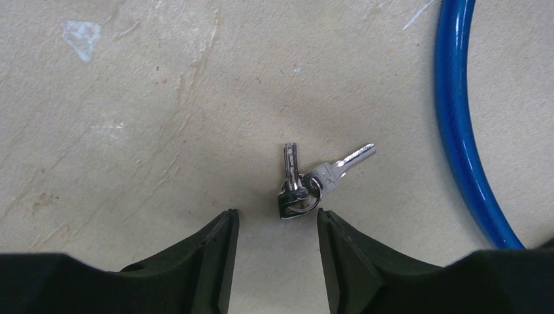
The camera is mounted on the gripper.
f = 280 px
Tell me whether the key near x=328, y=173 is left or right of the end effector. right
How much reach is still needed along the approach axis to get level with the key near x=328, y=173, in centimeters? 1.6 centimeters
